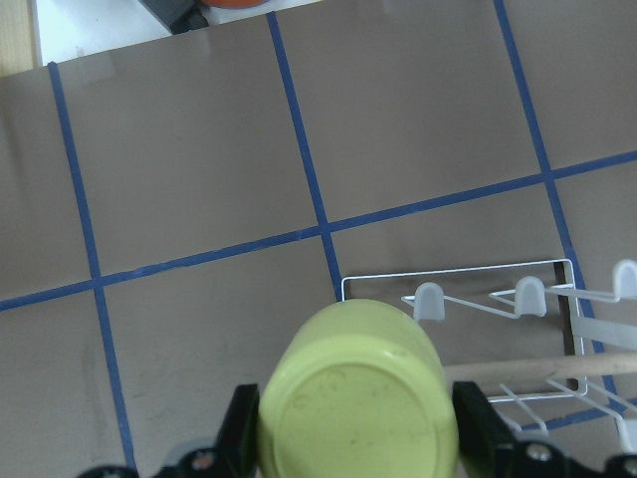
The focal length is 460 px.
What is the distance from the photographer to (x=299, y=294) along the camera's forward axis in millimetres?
468

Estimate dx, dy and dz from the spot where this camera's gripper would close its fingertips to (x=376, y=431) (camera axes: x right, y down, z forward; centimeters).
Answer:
(0.4, -0.4, -3.0)

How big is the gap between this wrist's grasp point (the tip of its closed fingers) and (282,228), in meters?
0.325

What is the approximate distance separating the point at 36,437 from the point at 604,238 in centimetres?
60.5

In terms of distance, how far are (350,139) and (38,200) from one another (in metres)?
0.330

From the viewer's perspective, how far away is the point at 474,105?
1.581 ft

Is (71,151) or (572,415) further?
(71,151)

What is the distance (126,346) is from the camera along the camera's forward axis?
466 mm

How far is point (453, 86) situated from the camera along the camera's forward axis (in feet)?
1.588

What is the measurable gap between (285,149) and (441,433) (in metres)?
0.387

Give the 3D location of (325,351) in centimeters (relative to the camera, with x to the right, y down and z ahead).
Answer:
(0.2, 3.3, 13.5)

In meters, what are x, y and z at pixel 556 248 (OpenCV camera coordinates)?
(0.239, 0.009, 0.468)

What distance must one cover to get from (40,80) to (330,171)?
32.5 cm

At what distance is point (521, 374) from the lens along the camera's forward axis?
29.2 centimetres

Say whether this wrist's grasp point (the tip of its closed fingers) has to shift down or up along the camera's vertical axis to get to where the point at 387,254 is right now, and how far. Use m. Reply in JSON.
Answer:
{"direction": "up", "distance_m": 0.042}

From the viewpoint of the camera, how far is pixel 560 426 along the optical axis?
17.83 inches

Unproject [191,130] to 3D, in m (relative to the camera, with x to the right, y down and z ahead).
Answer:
(-0.135, -0.113, 0.484)

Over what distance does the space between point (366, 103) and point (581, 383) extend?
13.94 inches

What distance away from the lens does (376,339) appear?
0.443ft

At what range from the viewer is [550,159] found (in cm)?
47.6

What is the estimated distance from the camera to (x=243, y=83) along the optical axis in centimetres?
48.8

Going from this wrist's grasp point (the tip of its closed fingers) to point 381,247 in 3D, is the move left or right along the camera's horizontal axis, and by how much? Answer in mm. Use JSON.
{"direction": "right", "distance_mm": 50}

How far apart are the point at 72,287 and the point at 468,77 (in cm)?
46.3

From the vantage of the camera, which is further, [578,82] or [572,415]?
[578,82]
